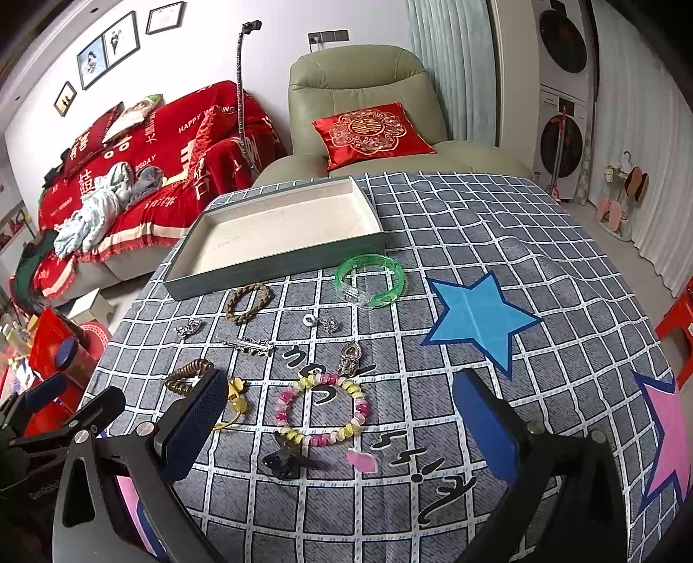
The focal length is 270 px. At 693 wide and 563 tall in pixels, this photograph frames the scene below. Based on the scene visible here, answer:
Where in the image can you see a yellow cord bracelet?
(236, 401)

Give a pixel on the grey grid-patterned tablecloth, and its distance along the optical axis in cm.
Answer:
[498,225], 33.7 cm

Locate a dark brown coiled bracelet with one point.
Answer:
(186,376)

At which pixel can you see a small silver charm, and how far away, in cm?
[189,328], 27.8 cm

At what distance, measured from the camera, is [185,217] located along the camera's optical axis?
3.151 feet

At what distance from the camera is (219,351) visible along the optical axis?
25.0 cm

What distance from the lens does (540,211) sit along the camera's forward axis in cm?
36.5

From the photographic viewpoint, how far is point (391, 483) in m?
0.147

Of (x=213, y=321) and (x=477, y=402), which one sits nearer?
(x=477, y=402)

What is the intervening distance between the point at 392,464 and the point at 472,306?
17.0cm

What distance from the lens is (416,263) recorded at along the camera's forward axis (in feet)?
0.995

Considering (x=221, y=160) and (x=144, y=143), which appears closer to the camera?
(x=221, y=160)

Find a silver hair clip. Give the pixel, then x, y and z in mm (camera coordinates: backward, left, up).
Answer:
(247, 344), at (-244, 88, -47)

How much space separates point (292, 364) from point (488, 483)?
0.191 m

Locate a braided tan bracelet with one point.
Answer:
(248,302)

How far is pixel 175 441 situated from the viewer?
61 millimetres

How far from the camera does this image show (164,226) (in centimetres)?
96.7

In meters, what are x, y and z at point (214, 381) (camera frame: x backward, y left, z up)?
(-0.092, 0.049, -0.033)

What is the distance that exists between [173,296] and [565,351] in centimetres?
46.5

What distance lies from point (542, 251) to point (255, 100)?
1.741 m

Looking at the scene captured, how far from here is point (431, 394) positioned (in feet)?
0.628

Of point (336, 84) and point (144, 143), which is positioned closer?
point (336, 84)

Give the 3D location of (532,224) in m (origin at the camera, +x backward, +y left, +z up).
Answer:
(-0.336, -0.312, 0.116)
